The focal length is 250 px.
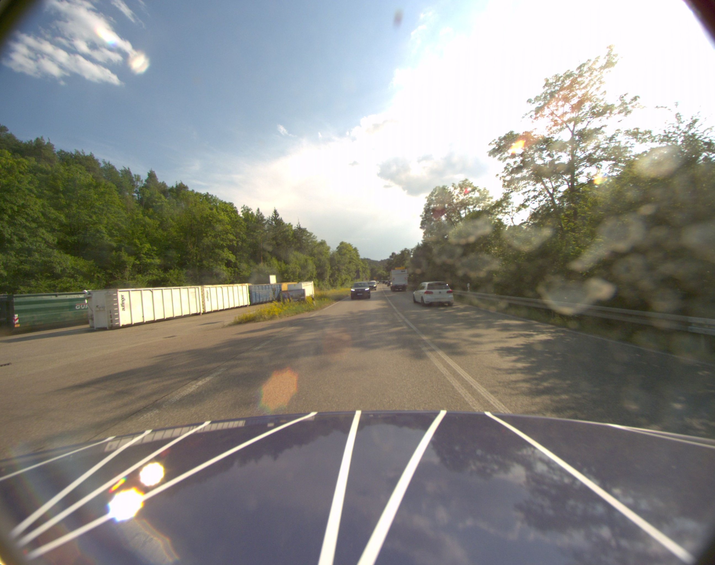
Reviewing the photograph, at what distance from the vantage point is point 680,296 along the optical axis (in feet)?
19.7

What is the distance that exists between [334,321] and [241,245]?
1709 inches

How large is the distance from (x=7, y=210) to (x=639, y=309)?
154 feet

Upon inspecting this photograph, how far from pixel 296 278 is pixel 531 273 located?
36112 millimetres

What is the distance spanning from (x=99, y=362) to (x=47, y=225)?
3598cm

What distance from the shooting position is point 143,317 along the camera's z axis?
17.2 m

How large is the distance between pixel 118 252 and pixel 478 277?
142 ft

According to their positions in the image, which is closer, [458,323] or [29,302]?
[458,323]

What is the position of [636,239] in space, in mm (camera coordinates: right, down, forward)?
(7585, -1260, 6856)

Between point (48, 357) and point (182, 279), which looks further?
point (182, 279)

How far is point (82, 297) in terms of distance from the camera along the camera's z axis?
19.1m

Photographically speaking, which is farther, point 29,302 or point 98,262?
point 98,262

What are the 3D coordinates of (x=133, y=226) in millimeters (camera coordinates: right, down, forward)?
(-34515, -9034, 38401)

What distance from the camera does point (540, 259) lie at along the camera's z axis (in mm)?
11982

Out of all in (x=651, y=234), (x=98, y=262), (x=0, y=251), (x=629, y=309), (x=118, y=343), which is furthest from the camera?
(x=98, y=262)

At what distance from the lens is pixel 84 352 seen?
10239mm

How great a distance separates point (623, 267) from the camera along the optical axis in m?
7.25

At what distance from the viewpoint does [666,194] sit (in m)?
5.68

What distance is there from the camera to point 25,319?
16137 millimetres

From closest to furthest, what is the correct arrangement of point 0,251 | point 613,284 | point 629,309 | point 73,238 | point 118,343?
point 629,309, point 613,284, point 118,343, point 0,251, point 73,238

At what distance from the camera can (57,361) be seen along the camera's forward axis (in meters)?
9.08

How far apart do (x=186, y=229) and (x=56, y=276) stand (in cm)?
1749

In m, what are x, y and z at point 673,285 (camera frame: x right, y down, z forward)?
(7.63, 0.01, 6.09)
